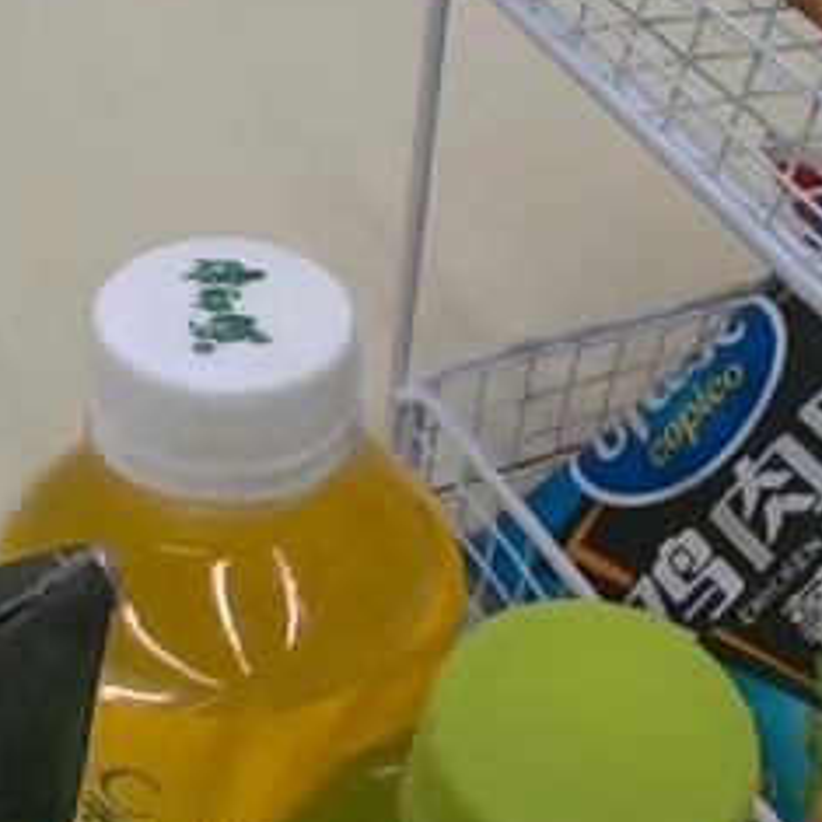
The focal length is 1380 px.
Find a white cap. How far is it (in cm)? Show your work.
Location: (225, 400)
Edges: (96, 369), (358, 369)
Apparent size = 358 - 96 = 262 px
True size ~ 2.8 cm
Depth = focal length * true size / apparent size = 1380 * 2.8 / 262 = 14.7 cm
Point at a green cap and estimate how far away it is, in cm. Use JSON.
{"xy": [582, 760], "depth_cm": 11.3}
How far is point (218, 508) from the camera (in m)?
0.152
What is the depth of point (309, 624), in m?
0.160
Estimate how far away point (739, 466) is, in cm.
25.5
